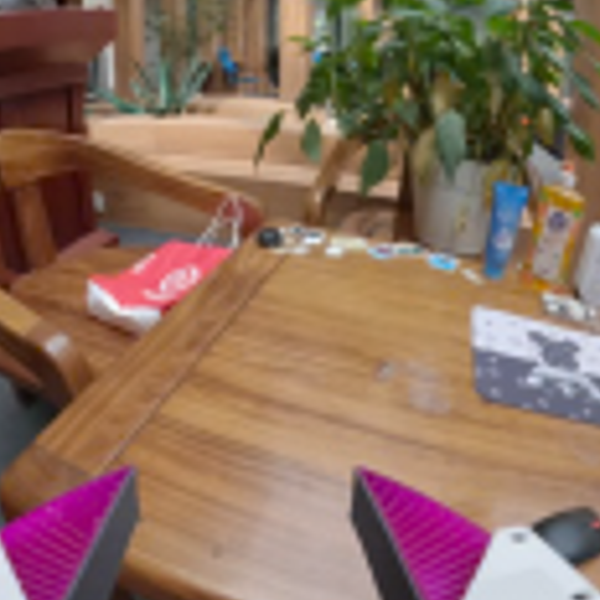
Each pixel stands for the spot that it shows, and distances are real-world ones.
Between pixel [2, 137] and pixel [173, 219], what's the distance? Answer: I get 1428 mm.
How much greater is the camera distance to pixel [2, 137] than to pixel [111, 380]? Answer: Depth difference is 404 mm.
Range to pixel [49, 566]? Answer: Somewhere near 82 mm.
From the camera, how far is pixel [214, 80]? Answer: Somewhere near 6193 mm.
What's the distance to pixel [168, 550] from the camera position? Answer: Its depth is about 291 mm.
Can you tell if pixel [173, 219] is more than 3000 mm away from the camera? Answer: no
